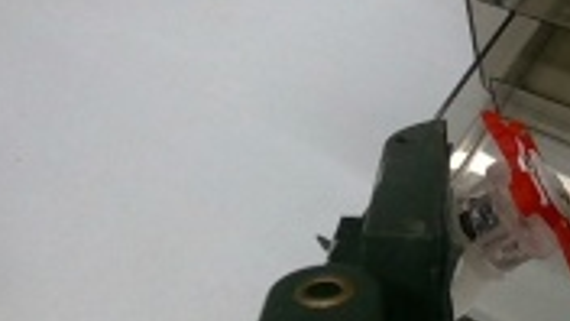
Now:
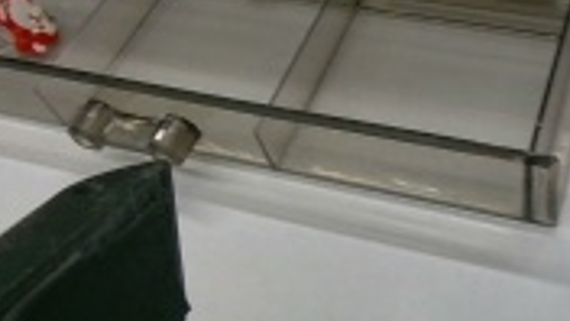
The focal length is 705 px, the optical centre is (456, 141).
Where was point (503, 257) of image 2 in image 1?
out of view
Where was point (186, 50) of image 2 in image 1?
out of view
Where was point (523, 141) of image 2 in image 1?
out of view
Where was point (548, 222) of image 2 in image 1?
out of view
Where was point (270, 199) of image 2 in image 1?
out of view
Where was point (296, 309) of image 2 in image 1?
out of view
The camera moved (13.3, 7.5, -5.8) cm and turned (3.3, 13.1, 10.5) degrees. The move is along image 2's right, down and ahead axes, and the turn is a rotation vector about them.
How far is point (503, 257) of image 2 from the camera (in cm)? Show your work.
In image 1: out of view, so can't triangulate
Depth ≈ 17.8 cm
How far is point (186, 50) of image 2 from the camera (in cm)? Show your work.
In image 1: out of view, so can't triangulate
Depth ≈ 23.0 cm
